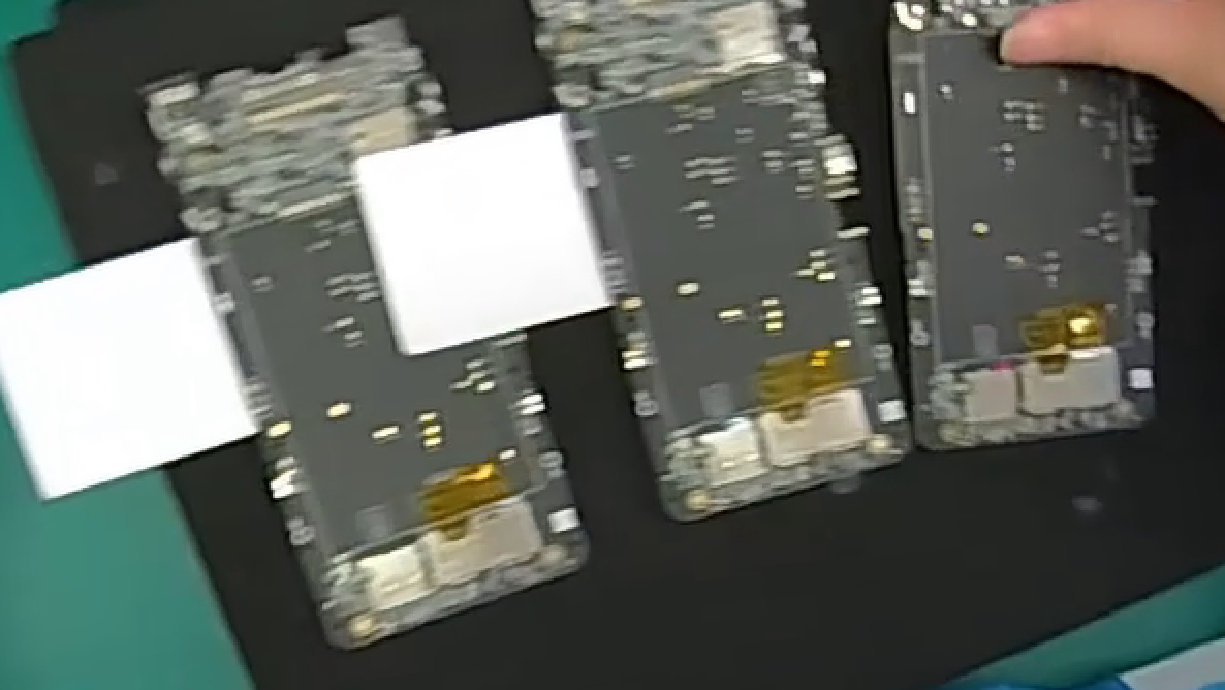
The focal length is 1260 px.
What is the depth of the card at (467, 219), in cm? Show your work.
Edges: (374, 263), (589, 209)
Real size ~ 6.0 cm
Size in the image = sqrt((589 - 374)**2 + (263 - 209)**2) = 222 px
Distance from the camera = focal length * real size / size in the image = 1260 * 6.0 / 222 = 34.1 cm
